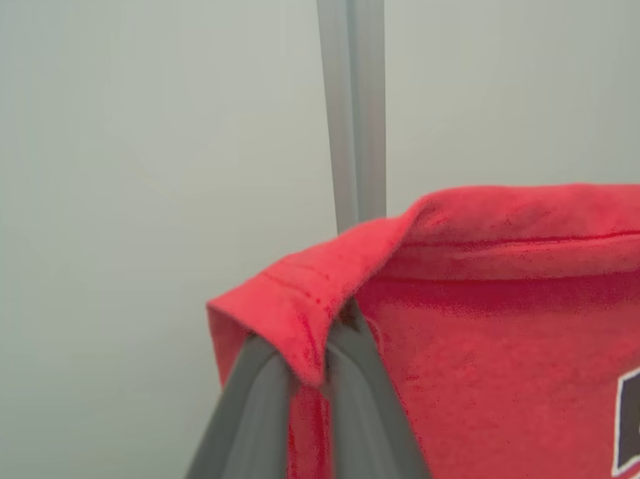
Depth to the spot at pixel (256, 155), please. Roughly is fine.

41 cm

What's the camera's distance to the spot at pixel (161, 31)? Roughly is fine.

32 cm

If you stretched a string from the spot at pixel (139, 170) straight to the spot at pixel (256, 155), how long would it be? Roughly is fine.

11 cm

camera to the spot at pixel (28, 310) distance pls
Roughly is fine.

35 cm

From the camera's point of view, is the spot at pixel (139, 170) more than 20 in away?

nope

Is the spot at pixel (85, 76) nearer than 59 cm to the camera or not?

yep

